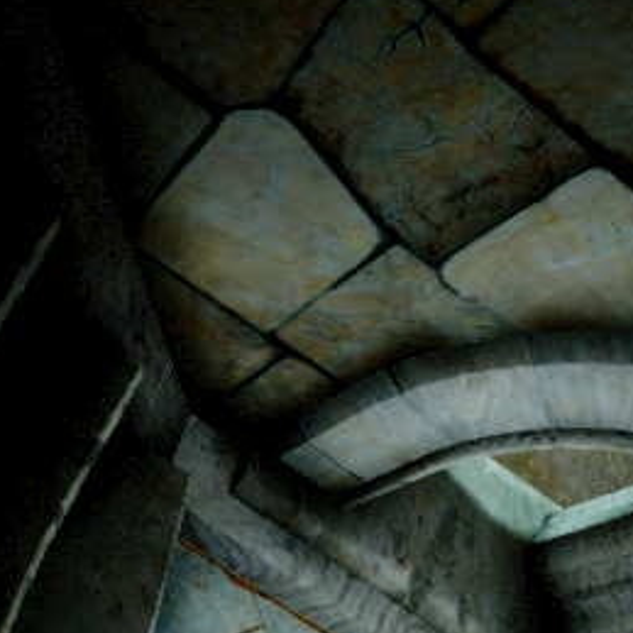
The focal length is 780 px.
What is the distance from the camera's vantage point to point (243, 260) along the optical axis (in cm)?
188

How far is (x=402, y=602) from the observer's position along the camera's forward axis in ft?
7.91

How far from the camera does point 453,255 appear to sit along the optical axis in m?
1.76

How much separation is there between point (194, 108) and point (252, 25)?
0.23 metres

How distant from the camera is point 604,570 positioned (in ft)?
8.54

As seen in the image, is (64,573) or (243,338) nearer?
(64,573)

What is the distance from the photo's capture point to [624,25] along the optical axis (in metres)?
1.37

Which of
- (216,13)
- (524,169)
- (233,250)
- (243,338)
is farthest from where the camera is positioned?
(243,338)

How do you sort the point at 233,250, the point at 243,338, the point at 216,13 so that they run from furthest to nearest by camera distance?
1. the point at 243,338
2. the point at 233,250
3. the point at 216,13

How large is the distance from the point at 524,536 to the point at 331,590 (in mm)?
866

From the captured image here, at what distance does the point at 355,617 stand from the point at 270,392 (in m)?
0.67

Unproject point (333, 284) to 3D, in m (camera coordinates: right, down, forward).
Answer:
(0.03, -0.08, 1.88)

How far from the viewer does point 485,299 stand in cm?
183

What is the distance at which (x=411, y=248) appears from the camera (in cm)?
176

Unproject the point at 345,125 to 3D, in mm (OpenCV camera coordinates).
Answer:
(46, -377, 1575)

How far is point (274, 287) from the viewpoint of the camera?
6.30 feet

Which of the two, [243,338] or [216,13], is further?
[243,338]

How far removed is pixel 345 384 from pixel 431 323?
1.07 ft

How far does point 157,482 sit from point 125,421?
20cm

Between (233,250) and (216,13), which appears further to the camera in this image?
(233,250)

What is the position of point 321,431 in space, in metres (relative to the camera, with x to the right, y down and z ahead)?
(-0.01, 0.31, 2.21)

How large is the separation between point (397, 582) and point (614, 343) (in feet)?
3.28

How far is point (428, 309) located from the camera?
1.88 metres
